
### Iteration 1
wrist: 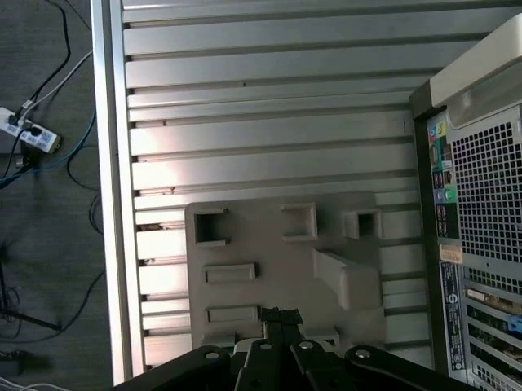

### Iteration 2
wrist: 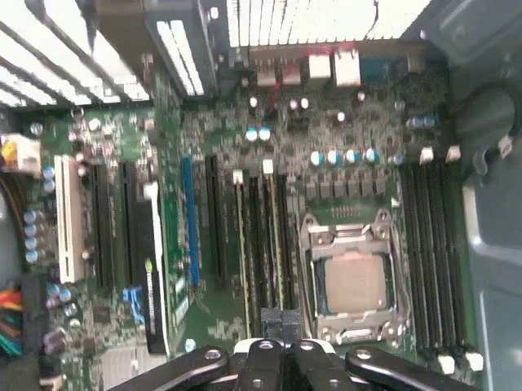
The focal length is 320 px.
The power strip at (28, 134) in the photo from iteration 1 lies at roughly 46.1 inches from the camera.
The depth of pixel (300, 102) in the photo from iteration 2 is 9.3 inches.
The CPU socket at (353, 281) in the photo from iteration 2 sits 9.1 inches from the camera.
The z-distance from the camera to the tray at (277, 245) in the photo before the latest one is 14.3 inches.
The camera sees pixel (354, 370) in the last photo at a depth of 4.2 inches.
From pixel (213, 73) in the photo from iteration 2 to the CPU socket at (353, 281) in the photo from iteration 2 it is 6.7 inches.
